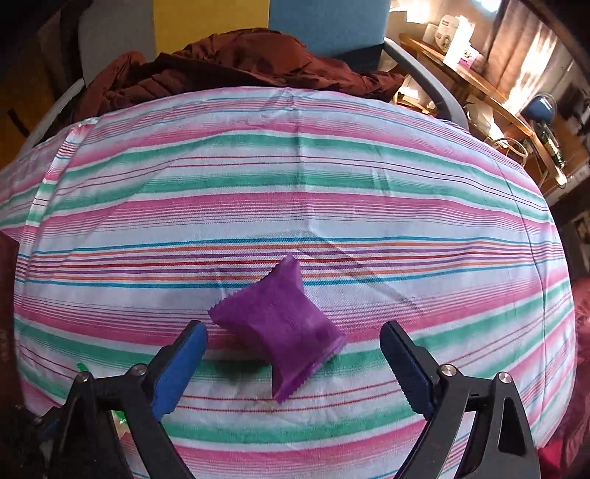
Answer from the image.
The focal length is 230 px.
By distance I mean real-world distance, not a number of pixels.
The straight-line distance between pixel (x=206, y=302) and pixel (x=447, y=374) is 132 mm.
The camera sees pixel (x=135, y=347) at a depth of 114 mm.
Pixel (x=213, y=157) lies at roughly 169 mm from the camera.
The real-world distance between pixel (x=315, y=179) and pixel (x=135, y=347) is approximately 181 mm.
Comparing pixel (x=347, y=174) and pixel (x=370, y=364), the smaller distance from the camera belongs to pixel (x=370, y=364).
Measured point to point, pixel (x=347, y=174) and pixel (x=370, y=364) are 144 mm apart.
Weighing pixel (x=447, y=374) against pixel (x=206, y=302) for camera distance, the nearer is pixel (x=447, y=374).
